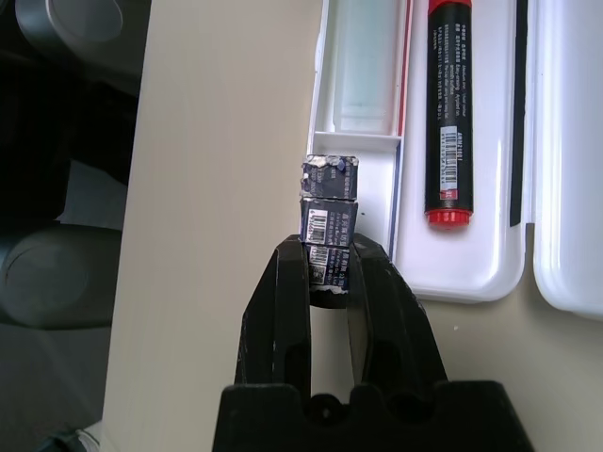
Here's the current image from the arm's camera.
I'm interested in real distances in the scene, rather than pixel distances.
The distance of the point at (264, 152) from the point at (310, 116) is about 0.026 meters.
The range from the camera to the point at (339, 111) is 0.164 meters.
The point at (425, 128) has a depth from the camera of 0.159 meters.
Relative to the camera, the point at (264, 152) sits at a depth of 0.171 meters.
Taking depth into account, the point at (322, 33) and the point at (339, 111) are 0.040 meters apart.
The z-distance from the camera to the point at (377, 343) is 0.078 meters.
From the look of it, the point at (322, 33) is 0.171 meters from the camera.
